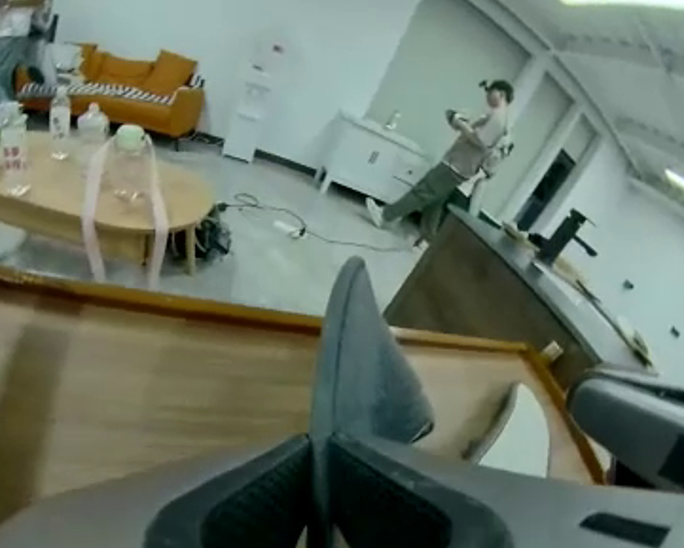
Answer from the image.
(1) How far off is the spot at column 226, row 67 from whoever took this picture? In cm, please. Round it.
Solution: 230
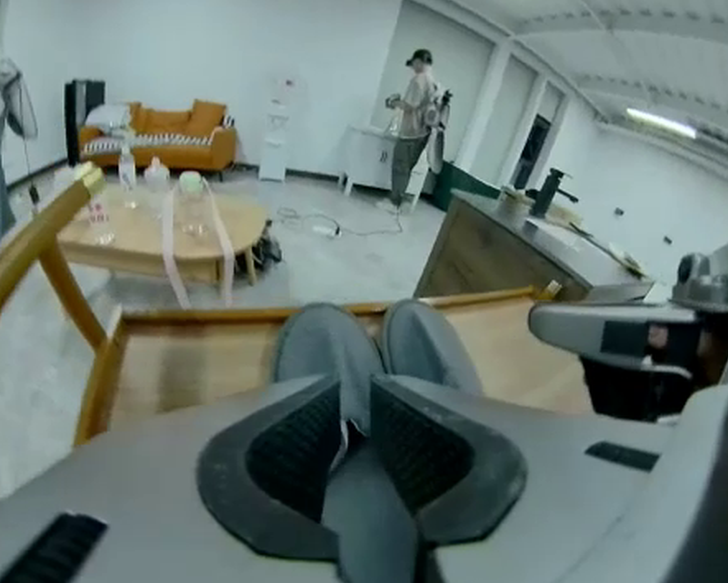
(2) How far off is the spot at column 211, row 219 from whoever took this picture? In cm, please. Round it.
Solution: 68
